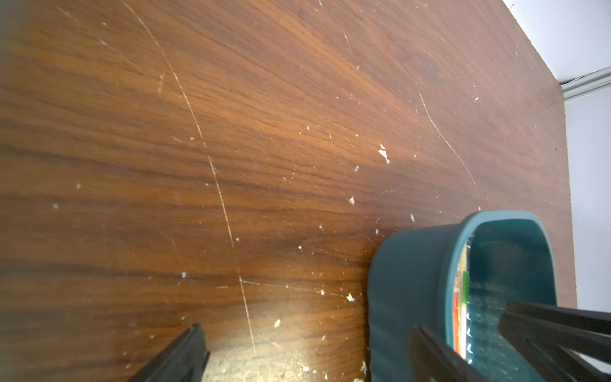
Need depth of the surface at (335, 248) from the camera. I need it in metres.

0.15 m

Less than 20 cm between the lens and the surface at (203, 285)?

yes

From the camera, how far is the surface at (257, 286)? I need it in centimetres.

12 cm

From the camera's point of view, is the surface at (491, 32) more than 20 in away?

no

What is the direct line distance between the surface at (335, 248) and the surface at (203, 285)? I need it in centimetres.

8 cm

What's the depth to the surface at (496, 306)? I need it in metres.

0.21 m

